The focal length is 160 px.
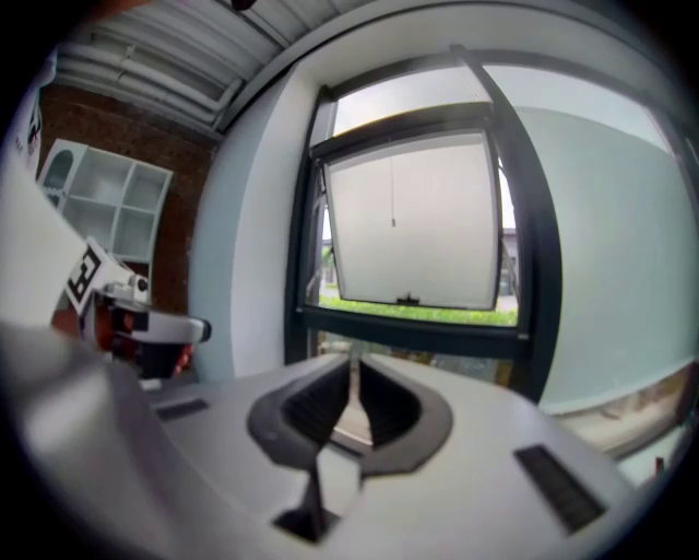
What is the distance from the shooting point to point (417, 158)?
61.5 cm

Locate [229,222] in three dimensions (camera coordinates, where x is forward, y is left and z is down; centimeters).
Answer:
(54.8, 48.6, -20.9)

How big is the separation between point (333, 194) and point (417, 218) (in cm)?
47.5

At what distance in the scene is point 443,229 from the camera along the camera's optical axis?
653 mm

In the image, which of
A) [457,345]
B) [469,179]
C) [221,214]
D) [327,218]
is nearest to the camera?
[457,345]

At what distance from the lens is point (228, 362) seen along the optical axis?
1.629ft

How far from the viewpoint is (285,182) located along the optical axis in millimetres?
682

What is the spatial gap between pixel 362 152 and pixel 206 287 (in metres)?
1.003

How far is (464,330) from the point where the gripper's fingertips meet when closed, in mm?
454

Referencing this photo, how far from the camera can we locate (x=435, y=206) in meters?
0.645

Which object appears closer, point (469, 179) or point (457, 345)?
point (457, 345)

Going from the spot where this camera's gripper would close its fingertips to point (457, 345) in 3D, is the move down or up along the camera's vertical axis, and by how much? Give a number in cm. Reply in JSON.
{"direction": "down", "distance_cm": 15.0}

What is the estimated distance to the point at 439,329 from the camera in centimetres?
43.7

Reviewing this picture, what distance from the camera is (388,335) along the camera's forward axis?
516mm

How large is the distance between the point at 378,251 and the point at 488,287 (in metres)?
0.548

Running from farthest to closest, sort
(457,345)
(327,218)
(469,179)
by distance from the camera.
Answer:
(327,218)
(469,179)
(457,345)

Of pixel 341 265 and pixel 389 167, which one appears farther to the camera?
pixel 341 265

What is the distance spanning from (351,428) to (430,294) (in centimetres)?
80.8

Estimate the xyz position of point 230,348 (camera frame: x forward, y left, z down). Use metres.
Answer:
(0.486, 0.438, 0.264)

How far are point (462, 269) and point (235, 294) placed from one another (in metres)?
0.921

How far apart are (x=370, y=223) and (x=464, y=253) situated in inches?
18.24

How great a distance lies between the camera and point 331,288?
991 millimetres

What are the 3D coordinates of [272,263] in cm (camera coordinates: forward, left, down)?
(65.3, 33.7, -5.2)

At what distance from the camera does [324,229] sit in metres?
0.898

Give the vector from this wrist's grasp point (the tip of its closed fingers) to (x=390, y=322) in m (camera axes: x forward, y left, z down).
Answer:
(0.404, -0.129, 0.098)

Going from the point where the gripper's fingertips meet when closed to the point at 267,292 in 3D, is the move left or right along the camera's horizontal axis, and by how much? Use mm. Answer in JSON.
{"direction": "left", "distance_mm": 344}

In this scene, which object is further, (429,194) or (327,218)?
(327,218)
